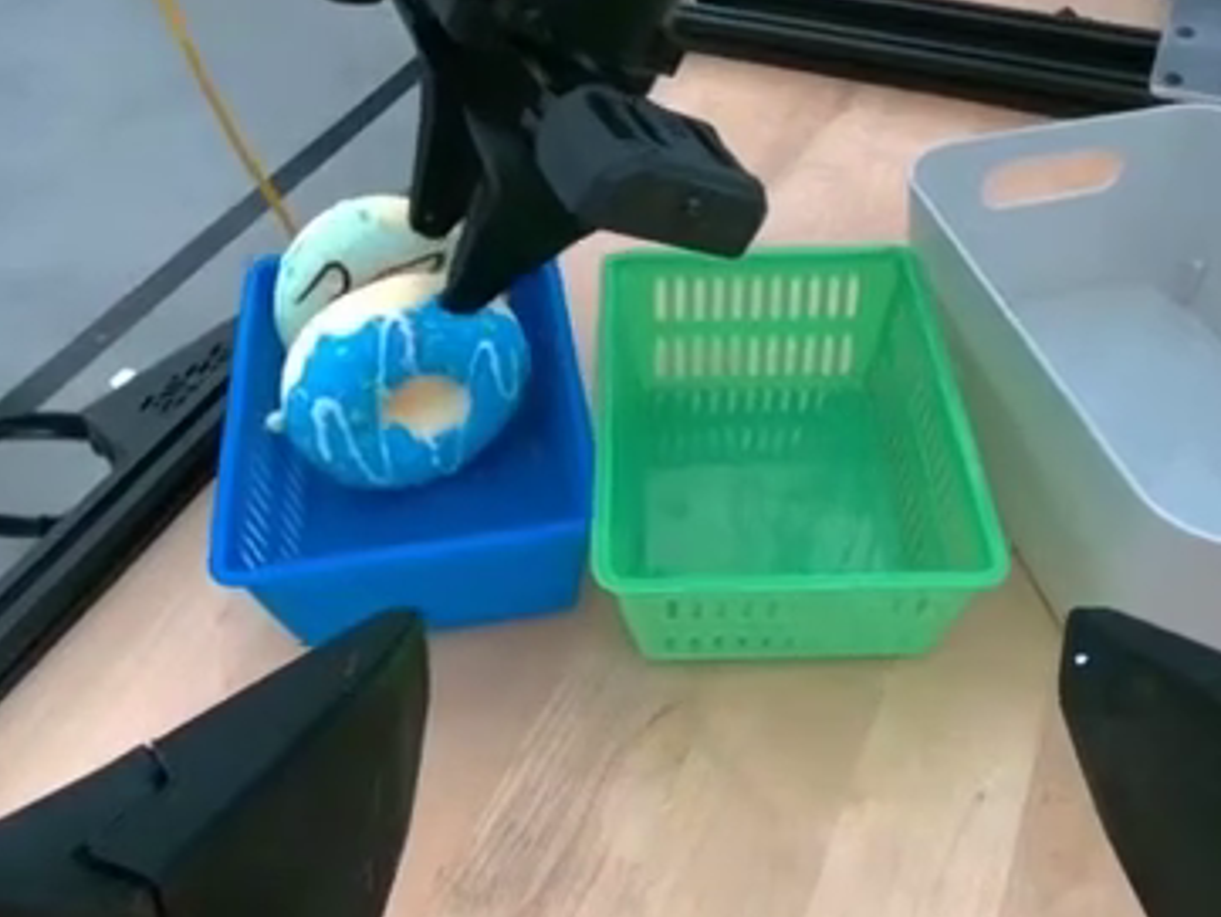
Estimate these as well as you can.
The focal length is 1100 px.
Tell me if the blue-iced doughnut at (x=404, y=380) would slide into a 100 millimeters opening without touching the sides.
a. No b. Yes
b

